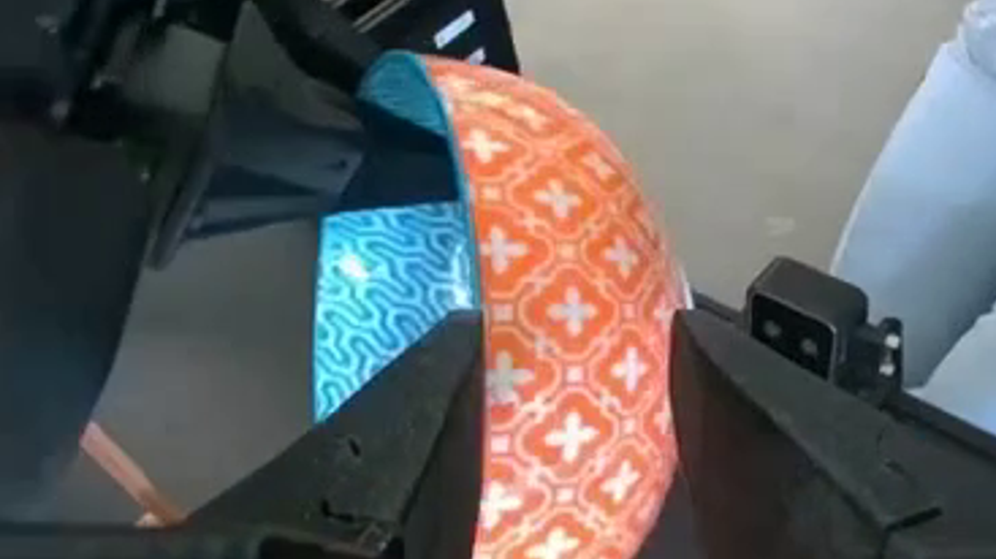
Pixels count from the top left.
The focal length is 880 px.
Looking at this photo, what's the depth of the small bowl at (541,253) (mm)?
134
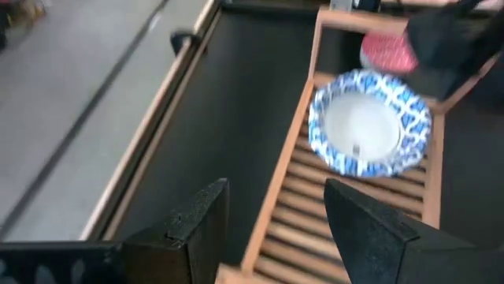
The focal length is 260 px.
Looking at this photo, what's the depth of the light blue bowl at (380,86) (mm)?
427
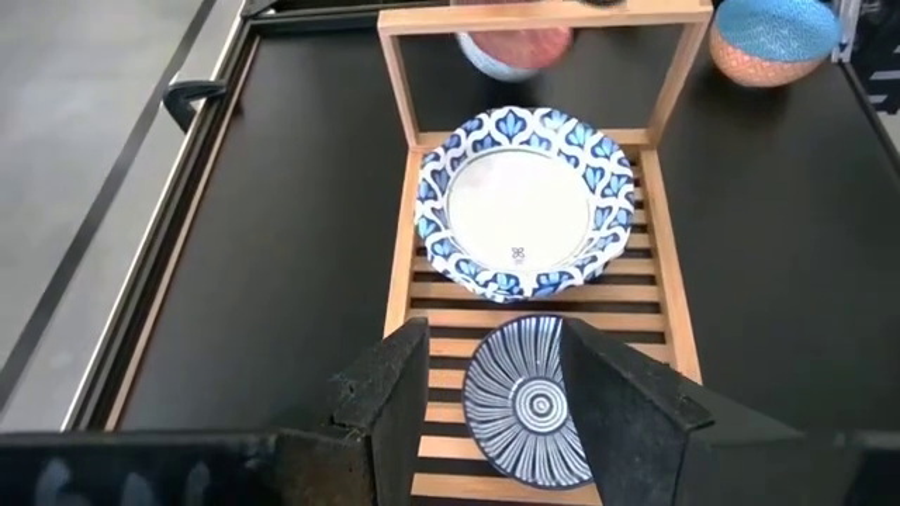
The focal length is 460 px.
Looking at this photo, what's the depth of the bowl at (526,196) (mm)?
434
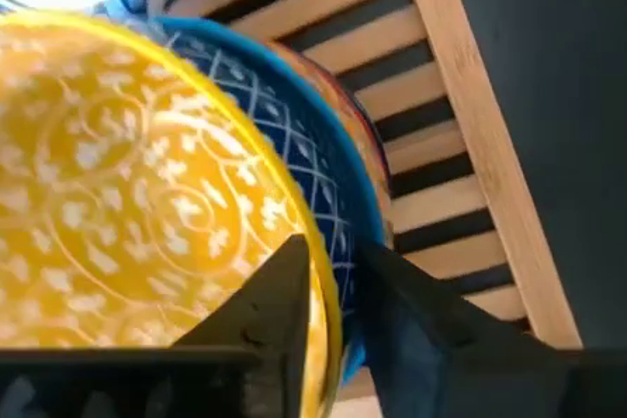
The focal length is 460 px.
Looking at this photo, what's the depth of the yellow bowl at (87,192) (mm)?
151
